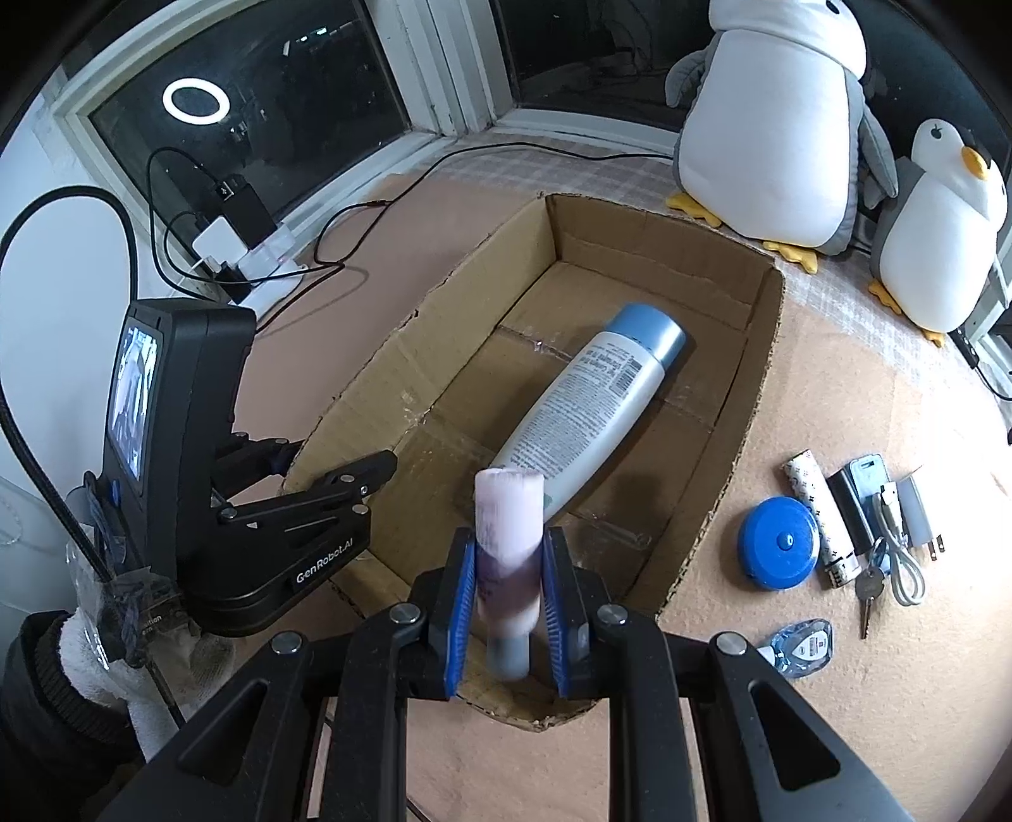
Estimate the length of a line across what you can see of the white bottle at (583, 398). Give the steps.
Actual size ~ 4.6 cm
Edge pixels: (557, 376), (627, 434)
Size in pixels = sqrt((627 - 557)**2 + (434 - 376)**2) = 91 px
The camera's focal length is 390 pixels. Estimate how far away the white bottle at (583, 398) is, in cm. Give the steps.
Distance from the camera = focal length * actual size / size in pixels = 390 * 4.6 / 91 = 19.7 cm
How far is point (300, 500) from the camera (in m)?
0.146
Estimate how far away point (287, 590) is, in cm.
10.8
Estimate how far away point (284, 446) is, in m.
0.194
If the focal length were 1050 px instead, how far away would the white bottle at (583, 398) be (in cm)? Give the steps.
Distance from the camera = focal length * actual size / size in pixels = 1050 * 4.6 / 91 = 53.1 cm
